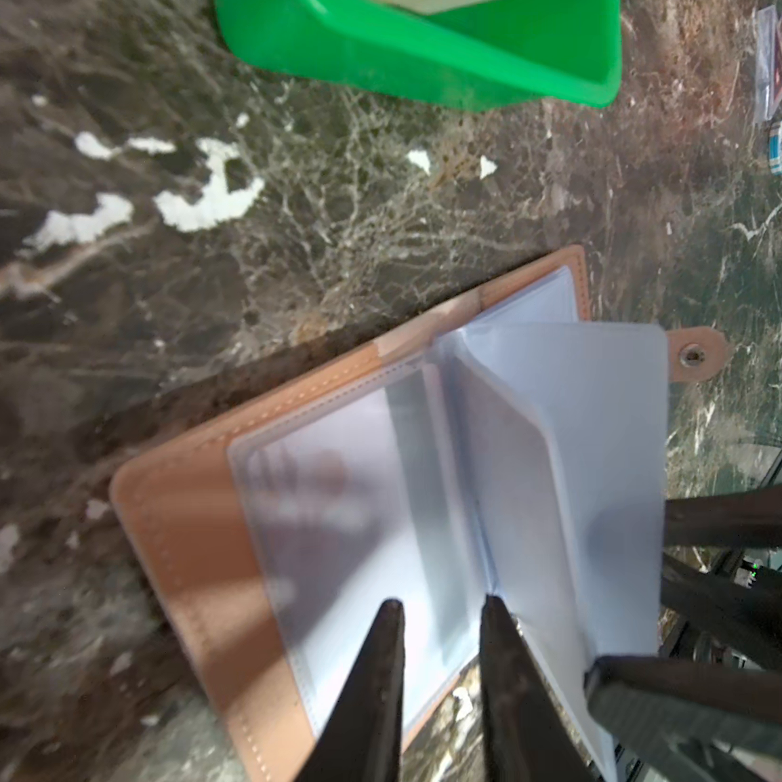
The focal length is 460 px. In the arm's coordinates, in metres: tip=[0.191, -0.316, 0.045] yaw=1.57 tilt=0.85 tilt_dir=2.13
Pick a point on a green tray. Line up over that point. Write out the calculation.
Green tray: at (354, 29)
Where the gripper would land: (357, 576)
Error right in the image ≈ -0.025 m
Error up in the image ≈ 0.097 m
Image right, in the arm's axes = (cos(yaw), sin(yaw)) = (cos(1.57), sin(1.57)) = (0.001, 1.000)
Image up, in the arm's axes = (-sin(yaw), cos(yaw)) = (-1.000, 0.001)
Move = error right × image right + error up × image up = -0.025 × (0.001, 1.000) + 0.097 × (-1.000, 0.001) = (-0.097, -0.025) m
New position = tip + move = (0.191, -0.316) + (-0.097, -0.025) = (0.094, -0.341) m
Distance to move = √((-0.097)² + (-0.025)²) = 0.100 m
Lined up before the move (within 0.02 m)? 0.100 ≥ 0.02, so no
